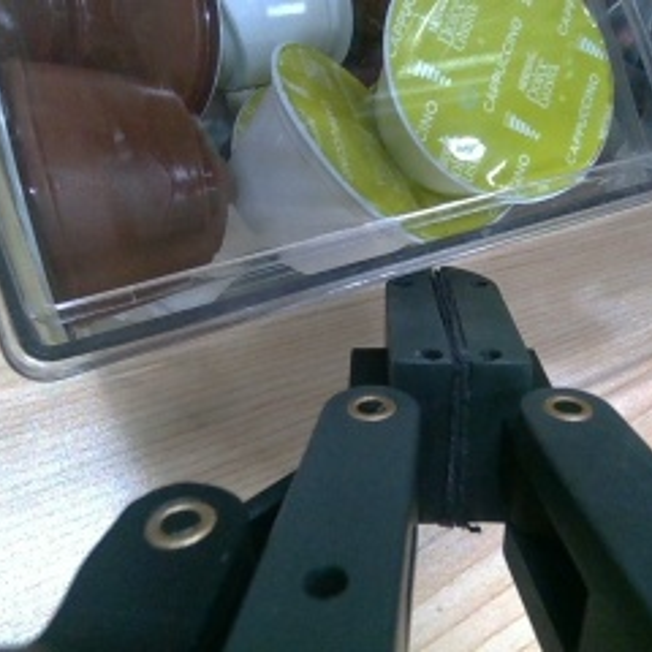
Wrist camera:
> How wide is the cup near column 126, row 183, for grasping purposes in mm?
Probably around 32 millimetres.
> Give the depth of the cup near column 126, row 183 relative to the camera. I need it in mm.
It's roughly 95 millimetres from the lens.
